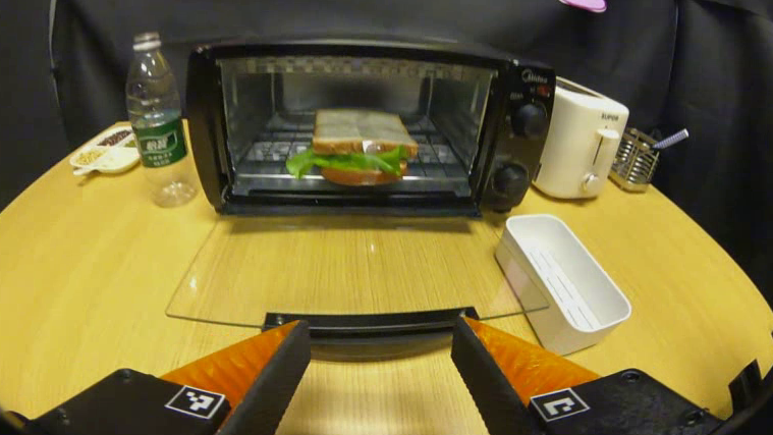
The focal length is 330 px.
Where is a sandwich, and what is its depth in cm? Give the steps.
Position in the image: (363, 149)
Edge pixels: (309, 147), (418, 147)
Apparent size = 418 − 309 = 109 px
Actual size ≈ 10.1 cm
Depth = focal length × actual size / apparent size = 330 × 10.1 / 109 = 30.6 cm
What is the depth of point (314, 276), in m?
0.264
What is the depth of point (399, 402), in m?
0.168
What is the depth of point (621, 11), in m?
0.557
